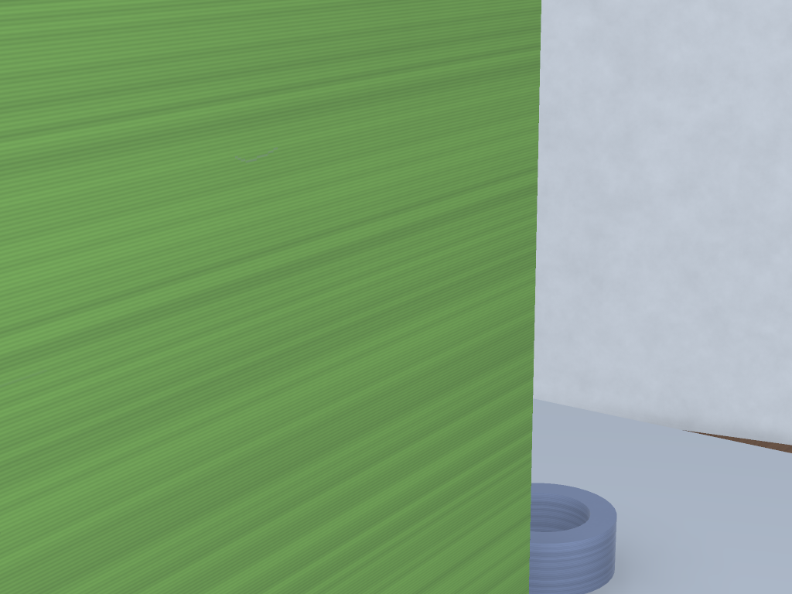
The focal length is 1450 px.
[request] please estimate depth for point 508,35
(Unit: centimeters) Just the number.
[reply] 22.5
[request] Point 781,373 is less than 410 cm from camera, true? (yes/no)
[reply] yes
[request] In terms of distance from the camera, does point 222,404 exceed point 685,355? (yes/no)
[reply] no
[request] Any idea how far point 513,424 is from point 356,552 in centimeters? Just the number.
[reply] 4.6
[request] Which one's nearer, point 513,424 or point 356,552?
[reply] point 356,552
